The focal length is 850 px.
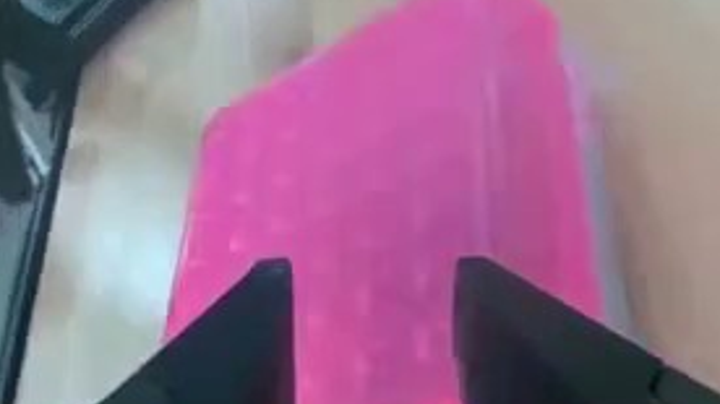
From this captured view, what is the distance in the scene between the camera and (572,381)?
76 mm

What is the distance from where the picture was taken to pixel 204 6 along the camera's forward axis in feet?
1.768

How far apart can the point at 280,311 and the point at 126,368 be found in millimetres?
321

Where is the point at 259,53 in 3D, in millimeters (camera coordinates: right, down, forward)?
(-54, -80, 450)

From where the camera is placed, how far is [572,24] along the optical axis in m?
0.295

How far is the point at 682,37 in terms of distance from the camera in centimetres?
25.8

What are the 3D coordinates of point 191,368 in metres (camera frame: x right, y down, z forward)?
(-0.015, 0.014, 0.073)

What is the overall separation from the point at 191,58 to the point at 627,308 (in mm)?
352

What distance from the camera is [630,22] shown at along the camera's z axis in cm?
27.7

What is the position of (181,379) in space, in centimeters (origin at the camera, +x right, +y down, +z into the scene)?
(-1.5, 1.5, 7.1)

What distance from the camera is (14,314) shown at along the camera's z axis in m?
0.492

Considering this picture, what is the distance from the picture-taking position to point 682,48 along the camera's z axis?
256 millimetres

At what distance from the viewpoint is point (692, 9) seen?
0.856ft

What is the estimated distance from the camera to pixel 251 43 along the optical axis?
46.5 centimetres
